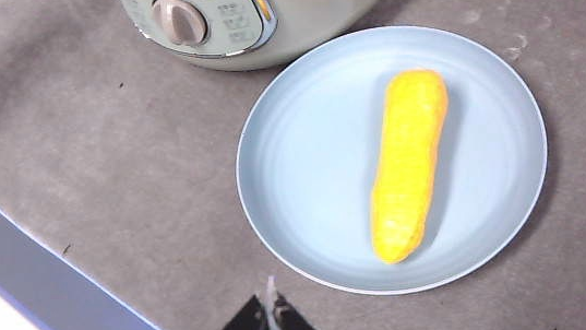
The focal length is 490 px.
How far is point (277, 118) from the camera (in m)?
0.372
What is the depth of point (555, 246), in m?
0.295
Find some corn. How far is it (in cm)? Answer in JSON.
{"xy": [408, 165], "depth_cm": 30.3}
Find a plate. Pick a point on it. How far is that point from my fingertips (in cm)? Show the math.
Where the fingertips would meet: at (268, 305), depth ≈ 13.4 cm
Plate: at (293, 157), depth ≈ 36.1 cm
Ahead = object depth − fingertip depth = 36.1 − 13.4 = 22.7 cm
Right of the fingertips ≈ 1.8 cm
Down from the fingertips ≈ -6.5 cm
Distance = √(ahead² + right² + down²) = √(22.7² + 1.8² + (-6.5)²) = 23.7 cm
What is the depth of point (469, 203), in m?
0.313
